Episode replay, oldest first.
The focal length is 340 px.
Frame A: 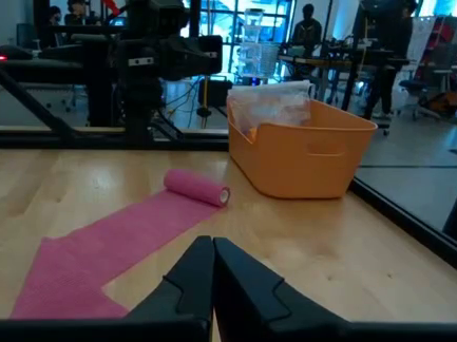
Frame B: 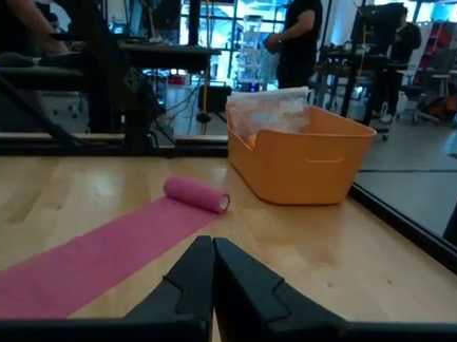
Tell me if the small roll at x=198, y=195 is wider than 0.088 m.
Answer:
no
